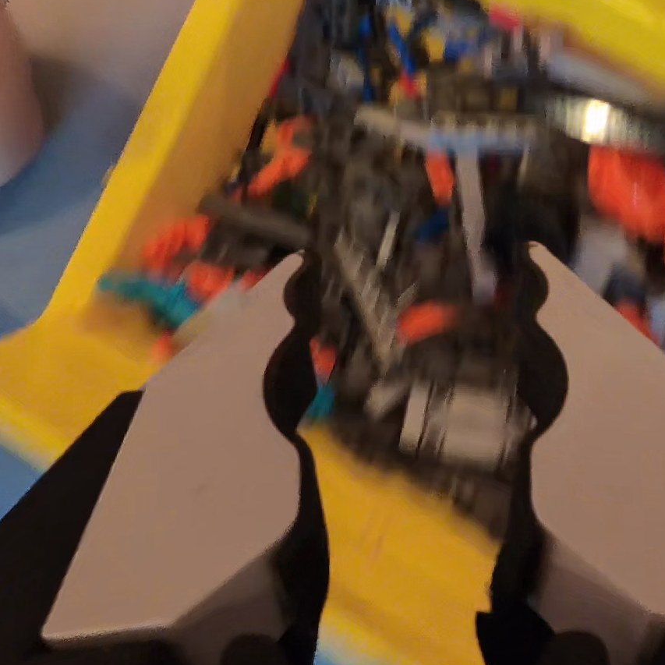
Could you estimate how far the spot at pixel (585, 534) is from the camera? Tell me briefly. Maybe 6.8cm.
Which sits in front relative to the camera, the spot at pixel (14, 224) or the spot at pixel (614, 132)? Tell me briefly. The spot at pixel (614, 132).
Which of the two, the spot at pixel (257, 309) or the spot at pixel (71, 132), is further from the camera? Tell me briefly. Probably the spot at pixel (71, 132).
